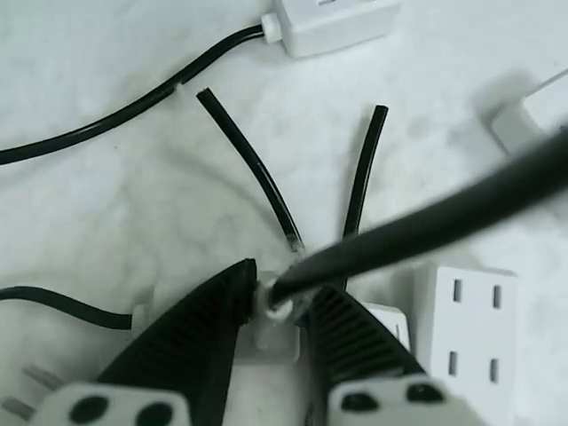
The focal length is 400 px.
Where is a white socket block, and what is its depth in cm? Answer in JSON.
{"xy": [463, 341], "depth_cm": 12.5}
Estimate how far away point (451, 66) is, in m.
0.166
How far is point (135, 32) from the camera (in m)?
0.184
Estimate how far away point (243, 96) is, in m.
0.172
